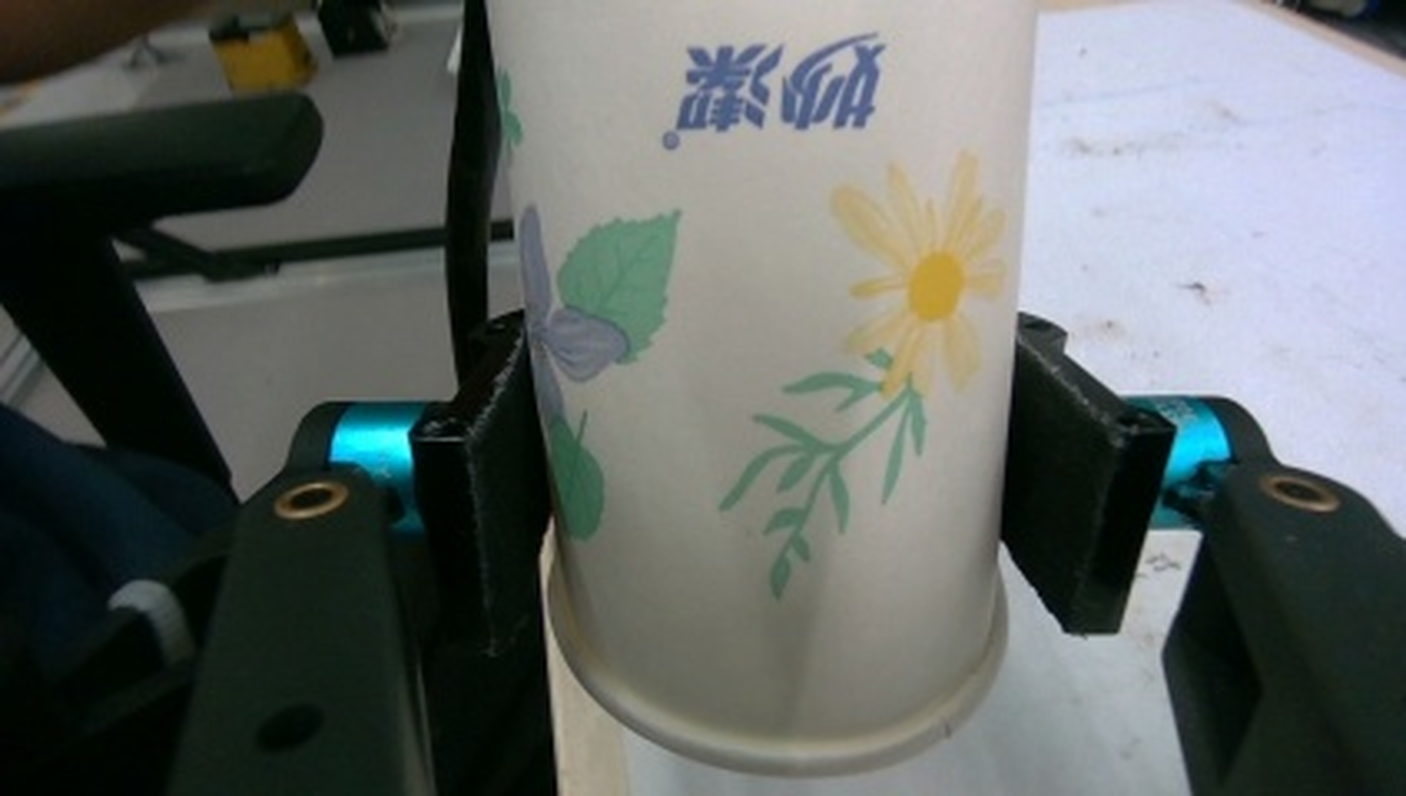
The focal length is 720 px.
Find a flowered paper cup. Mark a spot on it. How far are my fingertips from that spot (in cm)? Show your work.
Where the fingertips would meet: pixel (759, 439), depth ≈ 11.2 cm
Flowered paper cup: pixel (767, 147), depth ≈ 6.7 cm
Forward = object depth − fingertip depth = 6.7 − 11.2 = -4.5 cm
Right of the fingertips ≈ -0.3 cm
Down from the fingertips ≈ -3.0 cm
Distance = √(forward² + right² + down²) = √((-4.5)² + (-0.3)² + (-3.0)²) = 5.4 cm
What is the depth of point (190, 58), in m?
2.16
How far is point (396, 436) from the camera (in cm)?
8.1
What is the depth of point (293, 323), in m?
1.28
